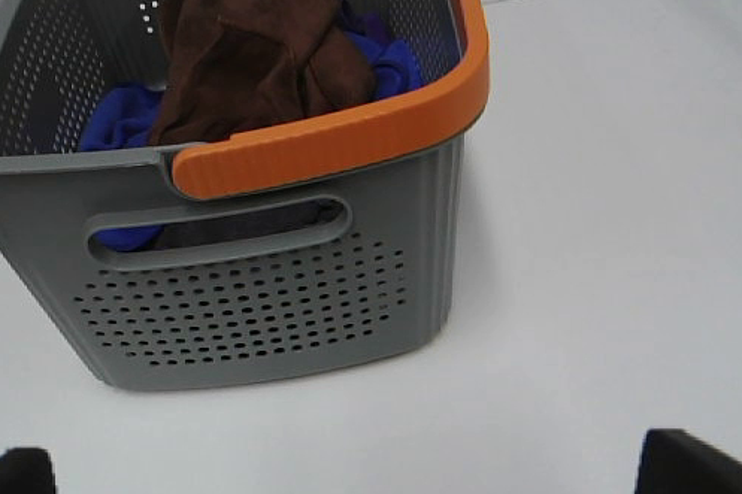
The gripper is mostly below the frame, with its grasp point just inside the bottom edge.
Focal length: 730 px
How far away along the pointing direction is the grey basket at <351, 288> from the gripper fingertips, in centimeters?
Approximately 25.8 cm
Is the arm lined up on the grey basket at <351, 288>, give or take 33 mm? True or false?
False
